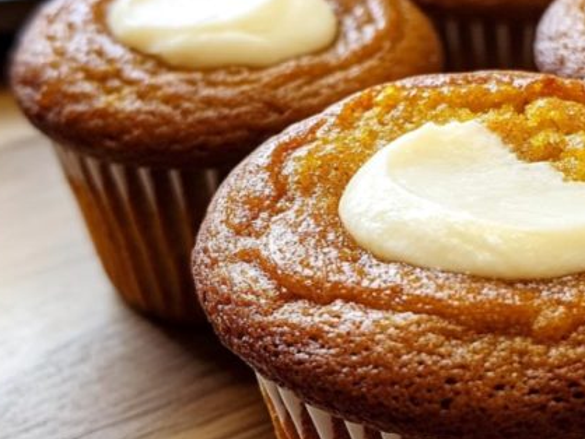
**Question:** Of the white cream cheese swirl at (490,209) and the cream cheese filling at (220,10), which one is farther from the camera?
**Answer:** cream cheese filling

**Question:** Let me know the depth of the muffin crust at (493,325). I need it in mm. Just the number.
**Answer:** 245

